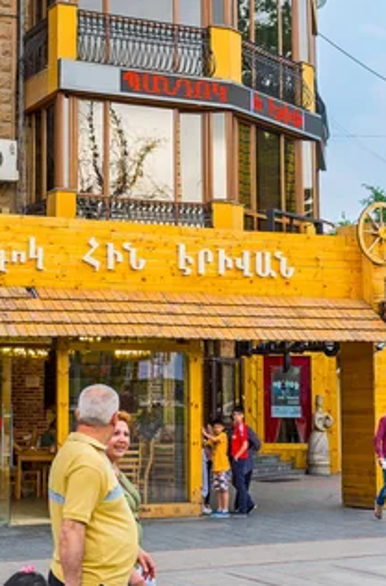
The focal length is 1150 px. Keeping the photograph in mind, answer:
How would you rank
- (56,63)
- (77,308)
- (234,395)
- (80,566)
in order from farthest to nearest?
1. (234,395)
2. (56,63)
3. (77,308)
4. (80,566)

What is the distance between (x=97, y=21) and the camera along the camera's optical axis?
20.6 meters

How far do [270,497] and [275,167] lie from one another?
6846mm

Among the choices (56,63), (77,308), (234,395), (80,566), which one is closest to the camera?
(80,566)

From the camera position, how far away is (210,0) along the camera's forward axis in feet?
70.4

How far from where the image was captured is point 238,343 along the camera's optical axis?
70.1ft

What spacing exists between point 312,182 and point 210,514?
10.5 metres

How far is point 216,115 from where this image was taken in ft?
70.7

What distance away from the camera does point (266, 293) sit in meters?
18.4

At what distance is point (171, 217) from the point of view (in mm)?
21173

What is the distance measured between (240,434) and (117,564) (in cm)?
1223

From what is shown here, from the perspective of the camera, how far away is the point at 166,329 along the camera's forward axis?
54.2 feet

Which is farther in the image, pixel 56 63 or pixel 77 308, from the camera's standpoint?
pixel 56 63

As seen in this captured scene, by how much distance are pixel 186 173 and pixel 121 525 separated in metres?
16.3

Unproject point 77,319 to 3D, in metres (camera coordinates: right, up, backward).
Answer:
(-1.62, -0.38, -16.03)

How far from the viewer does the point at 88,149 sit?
20608 mm

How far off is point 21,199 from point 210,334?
629 centimetres

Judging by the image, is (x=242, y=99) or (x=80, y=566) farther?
(x=242, y=99)

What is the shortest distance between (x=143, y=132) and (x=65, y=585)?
53.8 ft

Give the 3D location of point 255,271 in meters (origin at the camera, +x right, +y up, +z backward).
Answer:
(0.99, 0.34, -18.38)

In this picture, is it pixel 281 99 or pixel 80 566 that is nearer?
pixel 80 566

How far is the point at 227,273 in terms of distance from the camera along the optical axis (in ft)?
59.6

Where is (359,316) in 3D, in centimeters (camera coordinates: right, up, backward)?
(265, -37, -1854)
